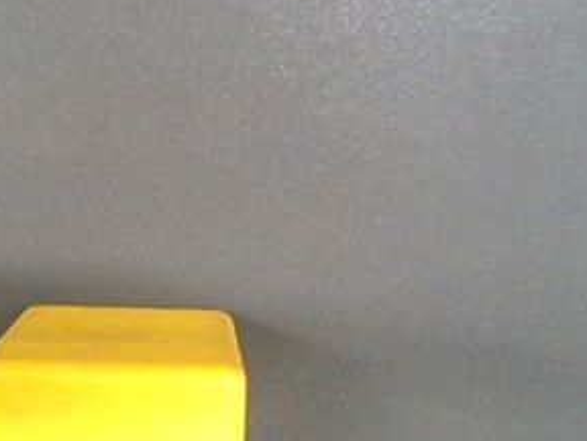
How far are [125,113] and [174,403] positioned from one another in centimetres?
7.5

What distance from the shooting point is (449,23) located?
0.192 meters

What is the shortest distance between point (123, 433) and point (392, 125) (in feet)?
0.319

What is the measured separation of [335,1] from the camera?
18.7 centimetres

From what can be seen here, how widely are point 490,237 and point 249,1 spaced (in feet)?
0.263

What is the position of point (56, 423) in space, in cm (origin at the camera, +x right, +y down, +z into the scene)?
(-4.2, 3.6, 13.5)

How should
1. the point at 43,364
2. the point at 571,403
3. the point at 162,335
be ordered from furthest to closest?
1. the point at 571,403
2. the point at 162,335
3. the point at 43,364

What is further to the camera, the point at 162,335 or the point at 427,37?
the point at 427,37

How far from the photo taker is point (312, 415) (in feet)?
0.646

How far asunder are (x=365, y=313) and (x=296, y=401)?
0.027 meters

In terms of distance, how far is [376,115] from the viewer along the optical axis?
19.2cm

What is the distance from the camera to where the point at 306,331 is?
0.194 m

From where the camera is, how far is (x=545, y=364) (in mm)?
204

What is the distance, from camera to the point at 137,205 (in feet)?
0.607

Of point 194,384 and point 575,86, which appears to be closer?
point 194,384

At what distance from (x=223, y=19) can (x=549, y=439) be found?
130mm

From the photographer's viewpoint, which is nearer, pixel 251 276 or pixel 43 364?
pixel 43 364

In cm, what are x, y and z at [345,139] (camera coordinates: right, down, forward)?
(1.2, -1.9, 19.1)

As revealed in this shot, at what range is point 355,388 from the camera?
19.8 centimetres

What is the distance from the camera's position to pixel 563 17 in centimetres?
19.6

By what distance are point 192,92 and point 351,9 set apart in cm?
4.1

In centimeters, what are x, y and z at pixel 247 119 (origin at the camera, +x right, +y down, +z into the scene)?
(-1.1, -2.4, 18.7)

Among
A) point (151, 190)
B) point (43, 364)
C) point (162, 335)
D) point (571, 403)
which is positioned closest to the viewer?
point (43, 364)
